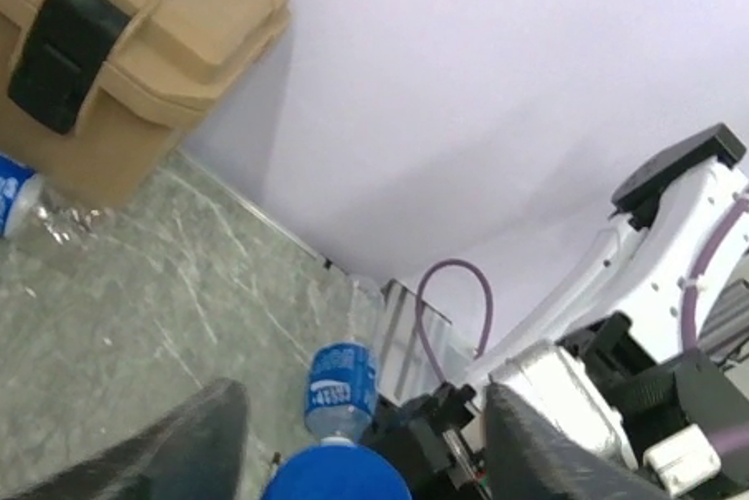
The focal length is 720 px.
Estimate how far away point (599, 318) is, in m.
0.40
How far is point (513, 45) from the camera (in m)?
0.68
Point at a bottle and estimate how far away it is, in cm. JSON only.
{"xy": [343, 384], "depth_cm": 62.4}
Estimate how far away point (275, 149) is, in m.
0.79
